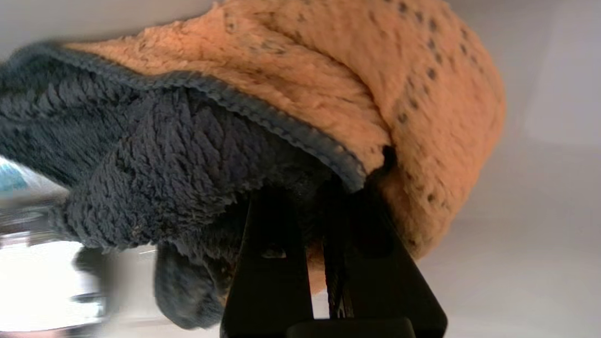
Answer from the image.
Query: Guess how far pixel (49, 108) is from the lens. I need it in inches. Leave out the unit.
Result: 5.3
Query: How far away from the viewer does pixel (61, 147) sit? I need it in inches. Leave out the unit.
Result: 5.7
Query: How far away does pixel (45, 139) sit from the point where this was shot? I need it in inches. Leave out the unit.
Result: 5.7
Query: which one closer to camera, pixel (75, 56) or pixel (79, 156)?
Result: pixel (75, 56)
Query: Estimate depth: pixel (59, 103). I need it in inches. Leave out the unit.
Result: 5.2
